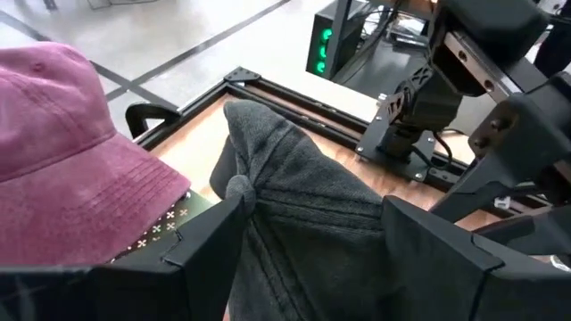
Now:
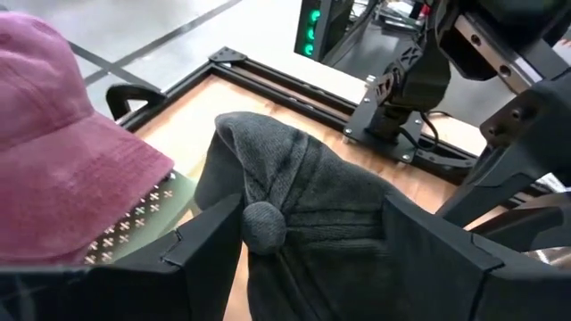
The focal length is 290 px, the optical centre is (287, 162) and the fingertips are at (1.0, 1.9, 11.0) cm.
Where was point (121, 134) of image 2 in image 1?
[141, 154]
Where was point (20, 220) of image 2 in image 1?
[48, 238]
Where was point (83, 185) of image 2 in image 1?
[105, 205]
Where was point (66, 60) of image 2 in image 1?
[93, 85]
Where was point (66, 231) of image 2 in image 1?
[89, 249]
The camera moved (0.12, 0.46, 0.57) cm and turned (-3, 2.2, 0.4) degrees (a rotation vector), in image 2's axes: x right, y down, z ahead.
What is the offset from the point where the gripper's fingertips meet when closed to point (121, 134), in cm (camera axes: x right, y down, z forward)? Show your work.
Same point in image 1: (141, 154)
Lens distortion: small
Corrected for the turn = (141, 154) rotated by (3, -2.2, -0.4) degrees = (126, 140)
Shift in y = 140 − 134 = 6 px, too small to triangulate
Depth by eye ≈ 22.6 cm
Right of the camera = (x − centre x) × depth ÷ focal length = (121 − 287) × 22.6 ÷ 290 = -12.9 cm
Down from the camera = (y − centre y) × depth ÷ focal length = (134 − 162) × 22.6 ÷ 290 = -2.2 cm
From the fingertips = (right, down, depth) − fingertips = (-12.9, -2.2, 22.6) − (1.0, 1.9, 11.0) = (-13.9, -4.1, 11.6) cm
If I closed now, would that point be between the fingertips? no
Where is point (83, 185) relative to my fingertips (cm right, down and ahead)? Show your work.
Same point in image 1: (105, 205)
Lens distortion: small
Corrected for the turn = (105, 205) rotated by (3, -2.2, -0.4) degrees = (91, 192)
Shift in x = 91 − 83 = 8 px, too small to triangulate
Depth by eye ≈ 18.2 cm
Right of the camera ≈ -13.0 cm
Down from the camera ≈ 1.5 cm
From the fingertips = (right, down, depth) − fingertips = (-13.0, 1.5, 18.2) − (1.0, 1.9, 11.0) = (-14.0, -0.4, 7.2) cm
If I closed now, would that point be between the fingertips? no
